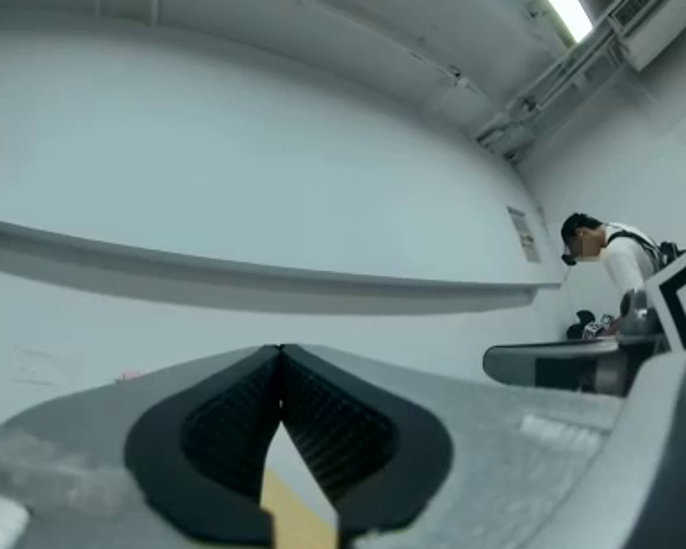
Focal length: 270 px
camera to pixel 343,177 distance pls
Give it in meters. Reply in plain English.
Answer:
From the lens, pixel 343,177 is about 1.31 m away.
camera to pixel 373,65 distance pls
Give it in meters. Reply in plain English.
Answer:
From the lens, pixel 373,65 is about 1.62 m away.
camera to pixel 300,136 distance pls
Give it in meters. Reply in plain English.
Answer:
From the lens, pixel 300,136 is about 1.24 m away.
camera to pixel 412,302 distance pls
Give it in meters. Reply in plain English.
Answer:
From the lens, pixel 412,302 is about 1.51 m away.
